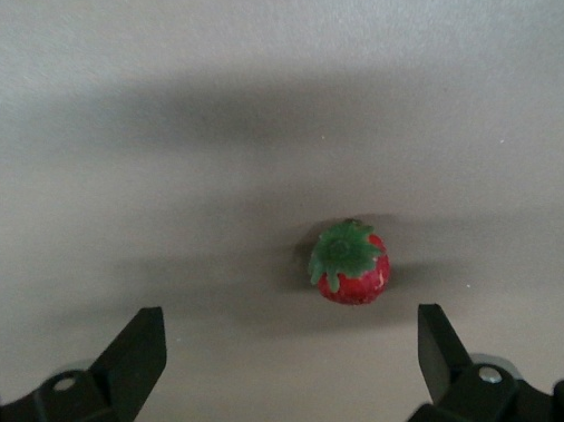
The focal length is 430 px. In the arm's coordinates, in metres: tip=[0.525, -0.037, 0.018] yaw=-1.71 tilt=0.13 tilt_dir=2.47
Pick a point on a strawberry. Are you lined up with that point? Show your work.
Strawberry: at (348, 266)
Going straight down, the gripper lands at: (298, 280)
Error right in the picture ≈ 0.022 m
Error up in the picture ≈ 0.019 m
Picture right, in the arm's axes = (cos(yaw), sin(yaw)) = (cos(-1.71), sin(-1.71)) = (-0.139, -0.990)
Picture up, in the arm's axes = (-sin(yaw), cos(yaw)) = (0.990, -0.139)
Move = error right * picture right + error up * picture up = 0.022 * (-0.139, -0.990) + 0.019 * (0.990, -0.139) = (0.016, -0.024) m
Goal = tip + move = (0.525, -0.037) + (0.016, -0.024) = (0.541, -0.061) m
Length of the move = sqrt(0.016^2 + (-0.024)^2) = 0.029 m
Lined up (within 0.02 m)? 0.029 >= 0.02, so no
